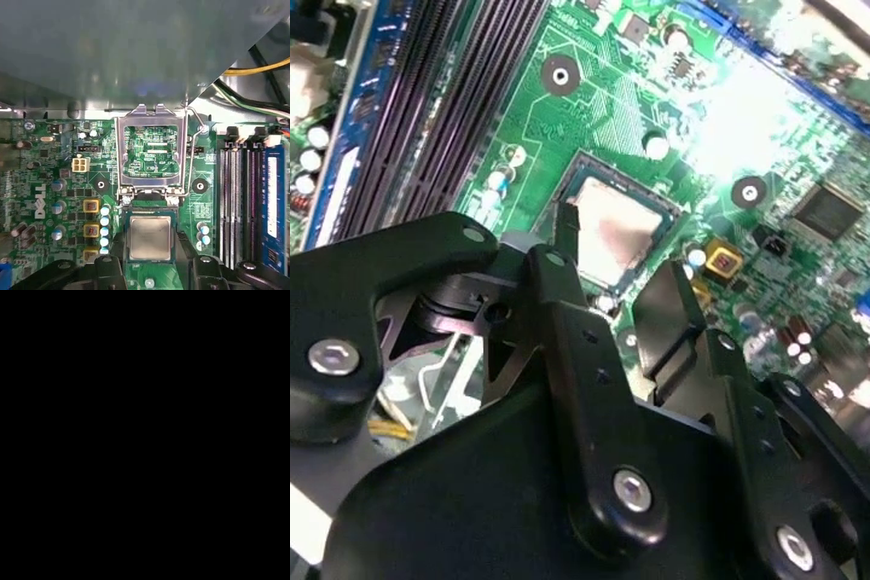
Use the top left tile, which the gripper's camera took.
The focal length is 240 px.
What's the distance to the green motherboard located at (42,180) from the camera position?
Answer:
Roughly 178 millimetres from the viewpoint.
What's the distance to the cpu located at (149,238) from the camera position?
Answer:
Roughly 173 millimetres from the viewpoint.
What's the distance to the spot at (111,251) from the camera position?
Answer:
Roughly 126 millimetres from the viewpoint.
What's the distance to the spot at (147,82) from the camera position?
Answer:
Roughly 117 millimetres from the viewpoint.
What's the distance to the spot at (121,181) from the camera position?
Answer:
Roughly 174 millimetres from the viewpoint.
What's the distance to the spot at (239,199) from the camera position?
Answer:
Roughly 179 millimetres from the viewpoint.
